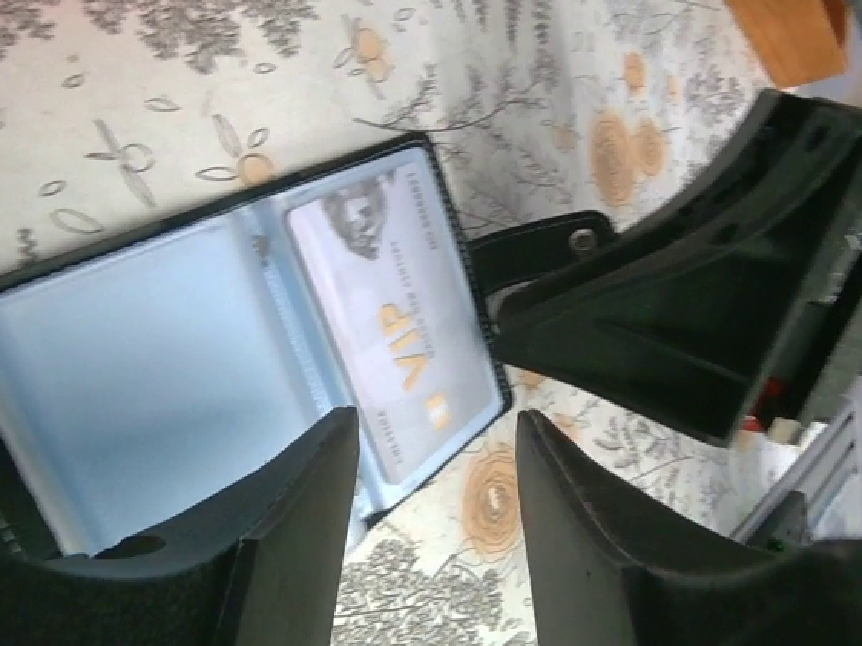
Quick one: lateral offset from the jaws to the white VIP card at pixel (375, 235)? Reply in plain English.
Centering the tool tip on the white VIP card calls for a sideways translation of 19 mm to the left.
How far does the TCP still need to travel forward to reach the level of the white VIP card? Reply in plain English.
Along the gripper's pointing direction, the white VIP card lies ahead of the fingertips by 64 mm.
